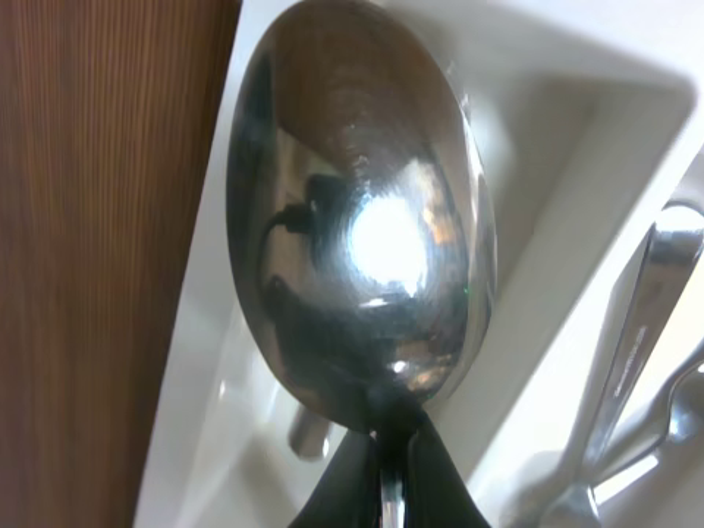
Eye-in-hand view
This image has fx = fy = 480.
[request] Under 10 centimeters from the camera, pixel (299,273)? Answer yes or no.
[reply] yes
